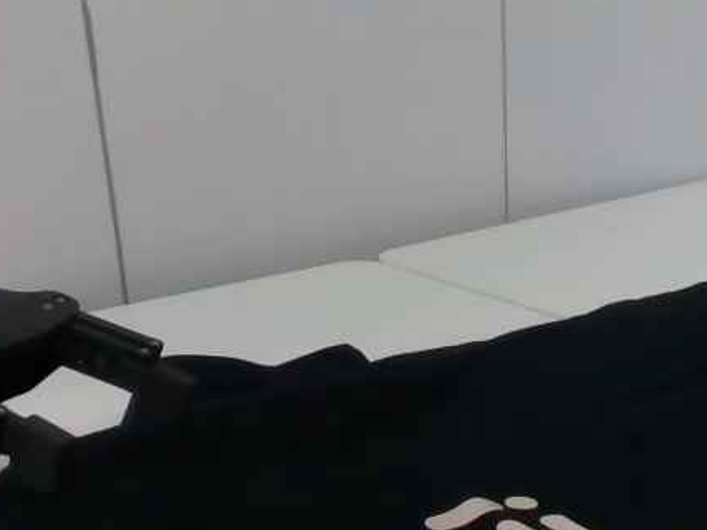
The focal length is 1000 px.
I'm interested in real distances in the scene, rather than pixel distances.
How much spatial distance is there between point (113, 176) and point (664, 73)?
23.49 inches

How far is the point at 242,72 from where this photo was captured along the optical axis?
87.0cm

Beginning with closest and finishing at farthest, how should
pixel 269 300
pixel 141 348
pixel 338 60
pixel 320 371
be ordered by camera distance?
pixel 141 348 < pixel 320 371 < pixel 269 300 < pixel 338 60

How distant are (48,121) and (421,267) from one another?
32.6 centimetres

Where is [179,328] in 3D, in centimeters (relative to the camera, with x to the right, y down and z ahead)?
(-12.6, 4.6, 72.4)

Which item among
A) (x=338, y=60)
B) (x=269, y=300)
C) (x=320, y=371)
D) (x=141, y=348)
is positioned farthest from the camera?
(x=338, y=60)

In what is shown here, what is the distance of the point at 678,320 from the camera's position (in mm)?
660

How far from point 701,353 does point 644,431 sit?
123 mm

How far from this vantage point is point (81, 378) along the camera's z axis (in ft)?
2.08

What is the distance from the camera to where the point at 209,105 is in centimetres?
86.2

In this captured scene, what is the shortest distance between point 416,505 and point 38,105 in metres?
0.51

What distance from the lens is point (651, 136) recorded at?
108.9cm

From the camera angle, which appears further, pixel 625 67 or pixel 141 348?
pixel 625 67

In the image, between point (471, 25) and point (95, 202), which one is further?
point (471, 25)

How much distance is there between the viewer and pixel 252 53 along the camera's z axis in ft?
2.86

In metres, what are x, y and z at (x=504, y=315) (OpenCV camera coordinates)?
(0.105, 0.035, 0.698)

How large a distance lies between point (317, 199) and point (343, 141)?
2.31 inches

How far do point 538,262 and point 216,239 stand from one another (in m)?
0.28

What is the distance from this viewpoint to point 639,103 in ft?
3.52

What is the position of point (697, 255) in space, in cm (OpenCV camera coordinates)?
(27.9, -0.7, 82.4)

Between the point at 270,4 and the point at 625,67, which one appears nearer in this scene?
the point at 270,4

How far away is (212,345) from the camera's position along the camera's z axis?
0.68 metres

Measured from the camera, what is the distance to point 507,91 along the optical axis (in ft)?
3.27
